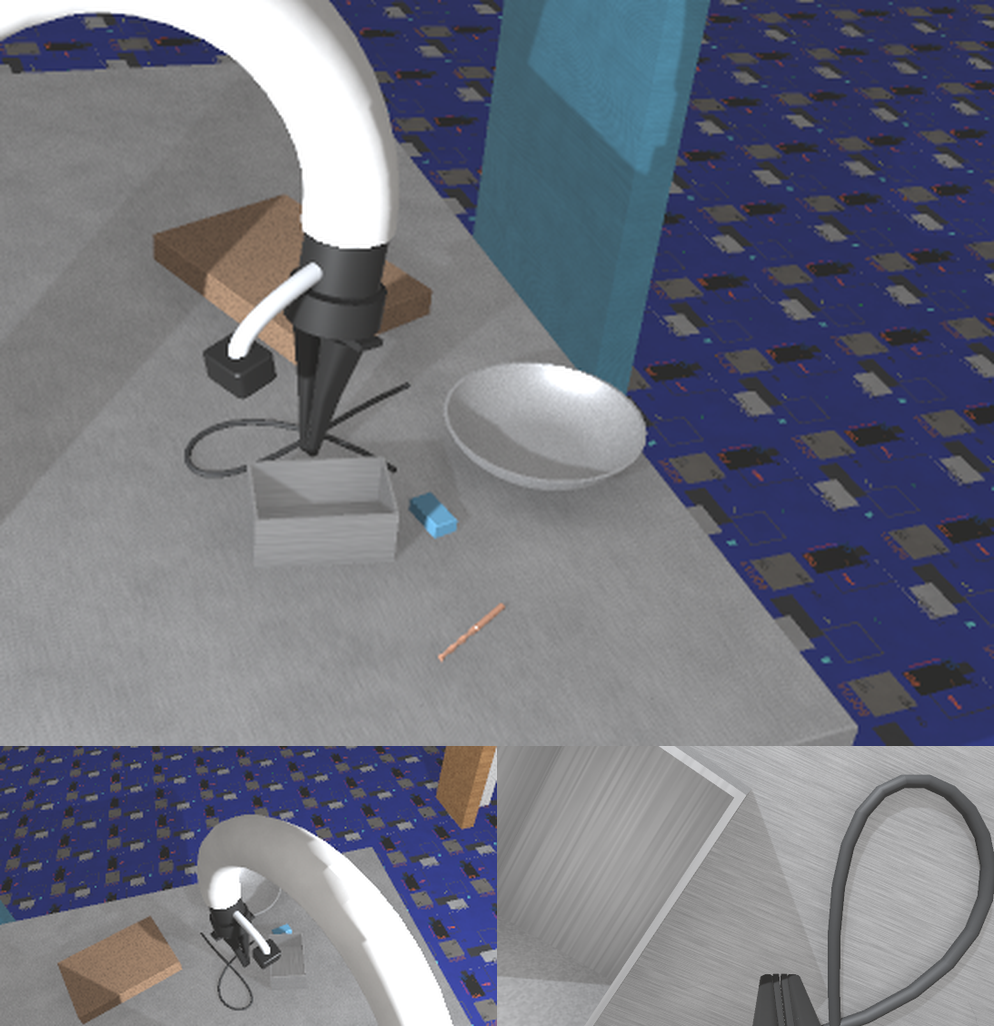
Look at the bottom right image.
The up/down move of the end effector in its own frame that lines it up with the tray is 0.047 meters up.
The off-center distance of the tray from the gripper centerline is 0.081 meters to the left.
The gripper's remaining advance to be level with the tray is 0.019 meters.
